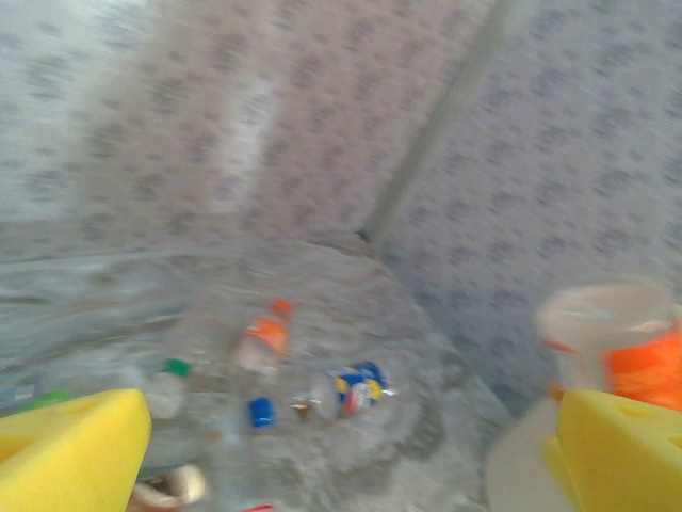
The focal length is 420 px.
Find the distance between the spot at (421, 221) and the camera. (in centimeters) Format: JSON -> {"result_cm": 85.6}
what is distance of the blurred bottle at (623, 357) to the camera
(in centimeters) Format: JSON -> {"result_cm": 18.7}
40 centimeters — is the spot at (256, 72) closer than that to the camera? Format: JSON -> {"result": false}
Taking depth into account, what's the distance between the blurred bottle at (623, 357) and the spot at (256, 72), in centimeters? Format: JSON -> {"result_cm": 49.5}
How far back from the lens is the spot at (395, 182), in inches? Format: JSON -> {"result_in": 33.9}
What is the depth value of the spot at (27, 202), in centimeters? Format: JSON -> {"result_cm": 47.0}
